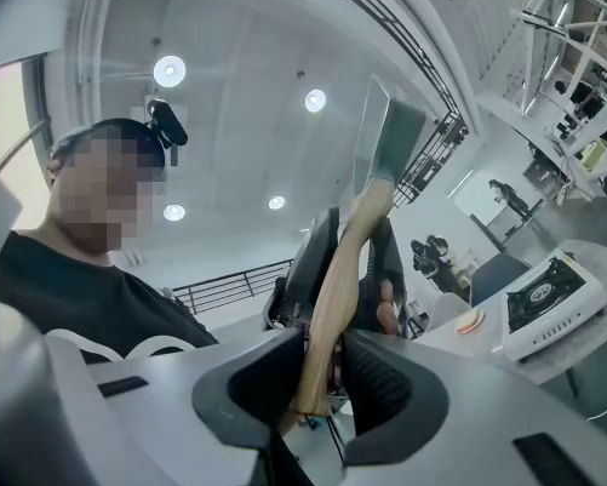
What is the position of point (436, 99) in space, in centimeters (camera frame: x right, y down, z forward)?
(410.3, -454.8, 393.4)

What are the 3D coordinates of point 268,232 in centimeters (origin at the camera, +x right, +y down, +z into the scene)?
(-117.3, -35.9, 605.2)

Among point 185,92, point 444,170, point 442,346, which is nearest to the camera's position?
point 442,346

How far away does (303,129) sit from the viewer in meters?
4.477

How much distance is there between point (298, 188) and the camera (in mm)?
5849

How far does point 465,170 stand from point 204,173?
6848 mm

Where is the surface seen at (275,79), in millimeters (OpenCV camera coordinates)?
(-702, -3604, 3220)

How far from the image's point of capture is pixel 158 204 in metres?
3.834

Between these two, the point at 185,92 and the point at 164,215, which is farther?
the point at 164,215

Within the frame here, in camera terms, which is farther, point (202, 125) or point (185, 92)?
point (202, 125)

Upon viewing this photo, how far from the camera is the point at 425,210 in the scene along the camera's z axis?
138.58 inches

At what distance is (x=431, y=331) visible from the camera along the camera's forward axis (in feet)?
2.714

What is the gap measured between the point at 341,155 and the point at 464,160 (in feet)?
12.313

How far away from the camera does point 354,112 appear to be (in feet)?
14.764

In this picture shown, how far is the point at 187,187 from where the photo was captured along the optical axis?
4.108 meters

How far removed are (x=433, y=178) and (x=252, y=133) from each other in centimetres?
507.1

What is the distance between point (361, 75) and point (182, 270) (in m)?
6.768

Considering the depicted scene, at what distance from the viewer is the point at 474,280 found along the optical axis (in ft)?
2.855

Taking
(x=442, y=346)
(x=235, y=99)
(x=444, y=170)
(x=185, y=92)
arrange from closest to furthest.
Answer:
(x=442, y=346)
(x=185, y=92)
(x=235, y=99)
(x=444, y=170)

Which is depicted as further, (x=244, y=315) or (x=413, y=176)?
(x=413, y=176)

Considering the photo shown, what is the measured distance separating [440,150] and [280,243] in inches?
221.34

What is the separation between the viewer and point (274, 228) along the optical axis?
20.535 ft

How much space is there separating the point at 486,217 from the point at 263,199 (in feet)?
21.530
